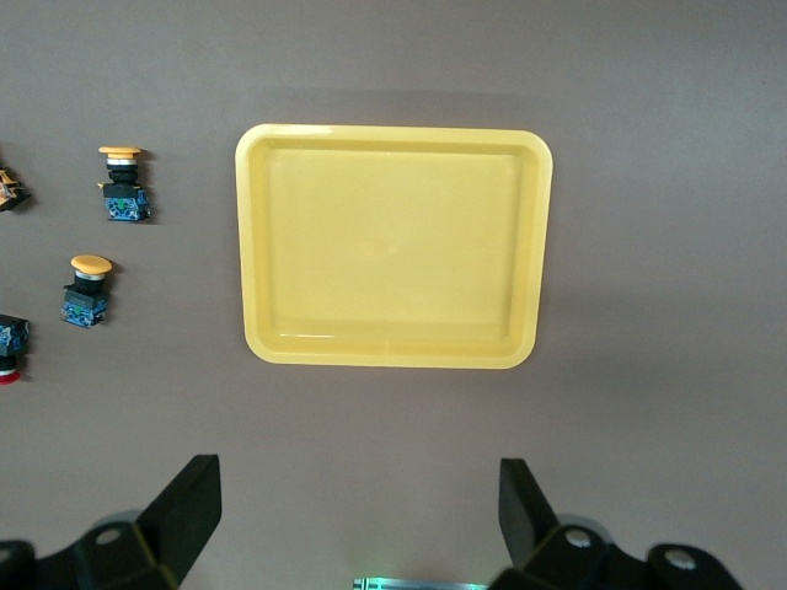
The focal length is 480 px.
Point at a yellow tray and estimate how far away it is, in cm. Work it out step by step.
Location: (391, 240)
Opposite edges: (240, 242), (543, 250)
Span in the image = √((543 - 240)² + (250 - 242)²) = 303 px
Actual span ≈ 33.4 cm
Distance from the camera = focal length · actual span / span in the image = 480 · 33.4 / 303 = 52.9 cm
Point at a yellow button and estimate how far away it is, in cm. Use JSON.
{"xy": [86, 263], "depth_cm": 52.5}
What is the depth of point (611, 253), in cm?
54.5
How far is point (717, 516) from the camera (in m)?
0.63
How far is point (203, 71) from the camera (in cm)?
50.2
